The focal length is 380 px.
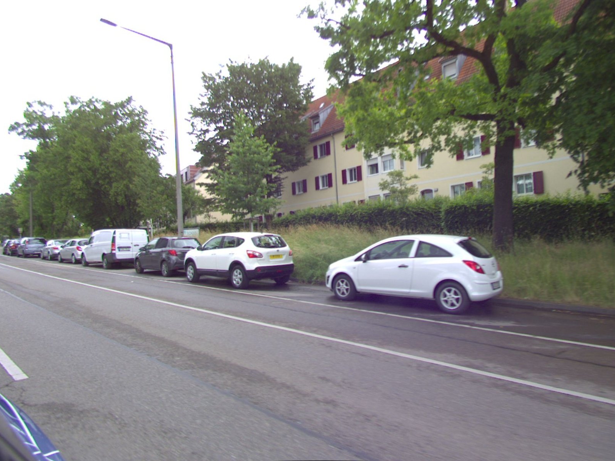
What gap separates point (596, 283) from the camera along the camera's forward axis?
25.2 ft

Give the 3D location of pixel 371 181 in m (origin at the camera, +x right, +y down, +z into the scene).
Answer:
(5.08, -3.77, 30.04)

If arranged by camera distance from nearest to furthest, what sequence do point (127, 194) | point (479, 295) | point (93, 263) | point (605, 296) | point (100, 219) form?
point (479, 295), point (605, 296), point (93, 263), point (127, 194), point (100, 219)

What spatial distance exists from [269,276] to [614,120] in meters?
8.71

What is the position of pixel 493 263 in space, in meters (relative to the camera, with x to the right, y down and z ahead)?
(3.55, 0.61, 7.15)

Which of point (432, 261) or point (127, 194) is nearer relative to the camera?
point (432, 261)

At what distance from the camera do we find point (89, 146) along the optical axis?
32.1 meters

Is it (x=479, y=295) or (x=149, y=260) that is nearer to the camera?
(x=479, y=295)

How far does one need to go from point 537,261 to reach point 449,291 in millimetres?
4149

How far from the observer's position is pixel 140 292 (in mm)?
11190

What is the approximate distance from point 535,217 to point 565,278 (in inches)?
375

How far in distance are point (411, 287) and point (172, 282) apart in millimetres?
9064

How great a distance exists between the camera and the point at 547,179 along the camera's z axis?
21.4 meters

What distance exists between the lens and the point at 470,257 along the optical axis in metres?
6.96

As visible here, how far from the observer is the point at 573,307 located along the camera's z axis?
706 centimetres

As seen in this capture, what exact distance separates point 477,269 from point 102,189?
107 feet

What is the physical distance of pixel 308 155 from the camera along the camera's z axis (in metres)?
37.3

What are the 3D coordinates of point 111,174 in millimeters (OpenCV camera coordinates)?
(-15854, -4384, 31869)

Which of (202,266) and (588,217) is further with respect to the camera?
(588,217)

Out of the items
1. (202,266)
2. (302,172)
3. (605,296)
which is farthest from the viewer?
(302,172)

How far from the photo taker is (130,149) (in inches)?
1251

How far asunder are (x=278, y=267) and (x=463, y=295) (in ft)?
17.9

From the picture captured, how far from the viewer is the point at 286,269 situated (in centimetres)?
1118
